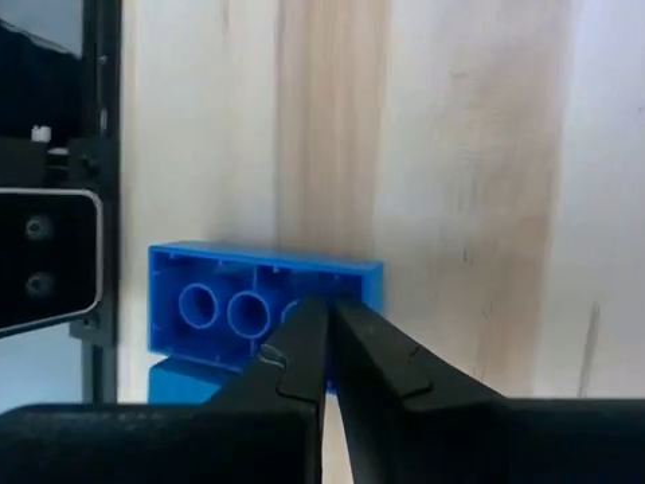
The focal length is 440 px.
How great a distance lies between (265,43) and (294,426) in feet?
0.391

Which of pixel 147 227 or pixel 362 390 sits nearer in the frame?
pixel 362 390

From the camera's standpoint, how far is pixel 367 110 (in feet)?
0.388

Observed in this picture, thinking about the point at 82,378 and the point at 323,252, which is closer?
the point at 323,252

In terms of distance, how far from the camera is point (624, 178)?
99 millimetres

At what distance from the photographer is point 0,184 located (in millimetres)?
117

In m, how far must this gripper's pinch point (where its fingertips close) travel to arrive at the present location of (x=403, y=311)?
0.021

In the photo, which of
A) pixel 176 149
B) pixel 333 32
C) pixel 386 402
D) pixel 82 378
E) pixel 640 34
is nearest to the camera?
pixel 386 402

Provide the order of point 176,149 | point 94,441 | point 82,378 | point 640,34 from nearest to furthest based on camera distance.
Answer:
point 94,441, point 640,34, point 176,149, point 82,378

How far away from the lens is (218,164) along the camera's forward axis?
0.137 meters

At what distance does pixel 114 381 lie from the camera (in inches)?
6.41

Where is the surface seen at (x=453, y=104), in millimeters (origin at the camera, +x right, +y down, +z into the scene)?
(32, -34, 110)

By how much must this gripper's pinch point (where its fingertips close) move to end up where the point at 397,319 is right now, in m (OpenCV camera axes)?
(0.016, 0.003, 0.011)

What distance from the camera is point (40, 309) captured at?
0.425ft

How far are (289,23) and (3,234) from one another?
10.2cm

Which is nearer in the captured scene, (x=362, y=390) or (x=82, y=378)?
(x=362, y=390)

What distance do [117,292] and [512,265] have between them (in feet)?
0.432

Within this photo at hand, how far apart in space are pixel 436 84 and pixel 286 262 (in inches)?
2.30

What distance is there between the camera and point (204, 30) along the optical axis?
13.4 centimetres

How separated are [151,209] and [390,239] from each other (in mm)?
84

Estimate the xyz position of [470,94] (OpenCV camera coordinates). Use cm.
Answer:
(3.6, -3.6, 10.9)

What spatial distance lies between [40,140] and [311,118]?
0.301 ft

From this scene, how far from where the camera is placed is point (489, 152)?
0.108 meters

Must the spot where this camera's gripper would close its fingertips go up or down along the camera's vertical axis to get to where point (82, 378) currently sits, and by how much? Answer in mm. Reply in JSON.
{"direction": "down", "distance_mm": 36}

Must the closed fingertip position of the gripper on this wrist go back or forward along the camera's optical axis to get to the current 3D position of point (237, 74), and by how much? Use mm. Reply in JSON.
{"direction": "forward", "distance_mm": 22}

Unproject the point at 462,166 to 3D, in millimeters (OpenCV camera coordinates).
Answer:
(35, -19, 111)

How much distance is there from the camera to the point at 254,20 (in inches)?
5.03
